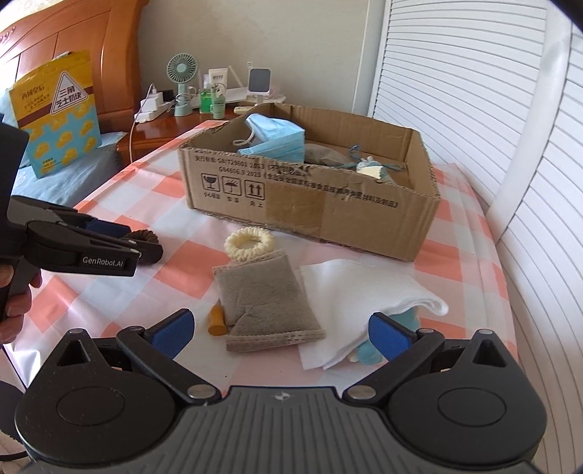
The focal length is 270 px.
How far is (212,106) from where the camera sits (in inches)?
27.37

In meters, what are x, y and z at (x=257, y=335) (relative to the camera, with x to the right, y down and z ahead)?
(-0.017, 0.058, 0.177)

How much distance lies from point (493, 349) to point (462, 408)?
37mm

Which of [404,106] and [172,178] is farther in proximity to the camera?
[404,106]

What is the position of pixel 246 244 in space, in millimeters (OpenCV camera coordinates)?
(-33, -5, 253)

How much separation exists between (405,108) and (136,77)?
2.907 feet

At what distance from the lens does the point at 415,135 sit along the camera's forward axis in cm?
36.0

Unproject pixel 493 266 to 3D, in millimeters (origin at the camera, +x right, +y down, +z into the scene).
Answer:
(253, 19, 252)

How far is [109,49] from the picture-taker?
0.562 m

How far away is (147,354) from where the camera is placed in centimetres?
6.9

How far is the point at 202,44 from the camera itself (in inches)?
29.85

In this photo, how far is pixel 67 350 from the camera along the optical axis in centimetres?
6.3

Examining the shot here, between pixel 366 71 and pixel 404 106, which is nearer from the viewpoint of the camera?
pixel 404 106

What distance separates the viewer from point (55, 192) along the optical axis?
479 millimetres

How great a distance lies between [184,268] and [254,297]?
3.24 inches

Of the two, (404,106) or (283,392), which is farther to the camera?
(404,106)

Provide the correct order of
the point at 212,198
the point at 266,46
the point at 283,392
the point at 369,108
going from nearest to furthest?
1. the point at 283,392
2. the point at 212,198
3. the point at 266,46
4. the point at 369,108

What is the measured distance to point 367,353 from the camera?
0.153 m

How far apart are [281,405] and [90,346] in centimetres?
6.2

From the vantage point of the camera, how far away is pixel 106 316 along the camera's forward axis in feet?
0.629

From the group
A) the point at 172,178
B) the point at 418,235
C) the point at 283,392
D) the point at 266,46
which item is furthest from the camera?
the point at 266,46

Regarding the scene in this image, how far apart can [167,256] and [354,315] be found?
0.598ft

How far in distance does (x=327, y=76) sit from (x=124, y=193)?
2.933 ft
